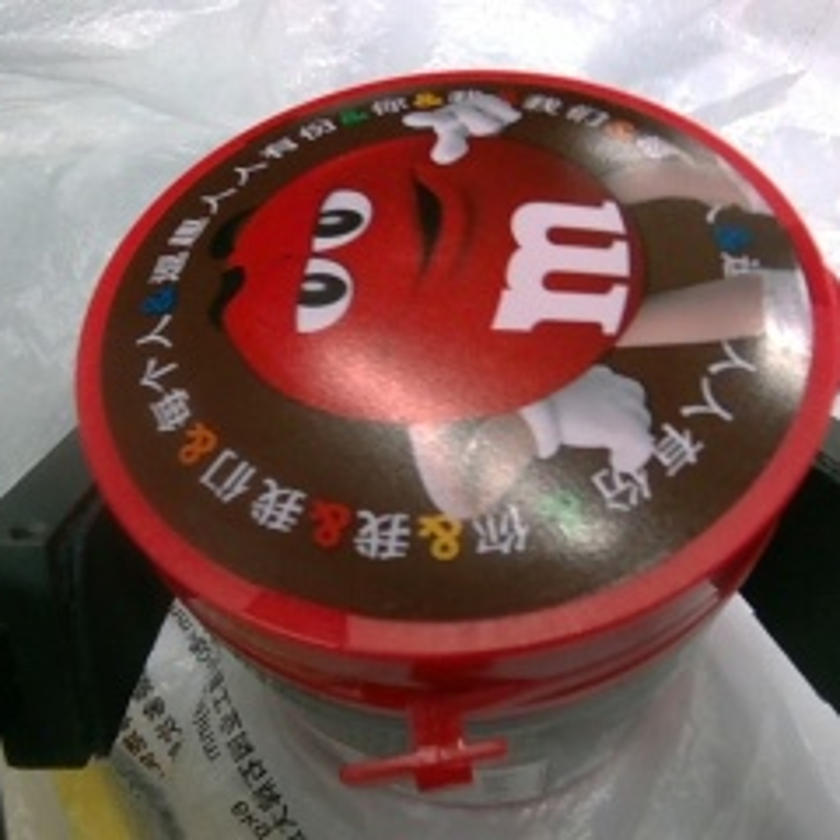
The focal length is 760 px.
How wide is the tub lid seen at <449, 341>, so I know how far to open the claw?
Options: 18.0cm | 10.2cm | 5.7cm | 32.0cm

5.7cm

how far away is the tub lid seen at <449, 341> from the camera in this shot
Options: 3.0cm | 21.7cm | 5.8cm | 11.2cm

5.8cm

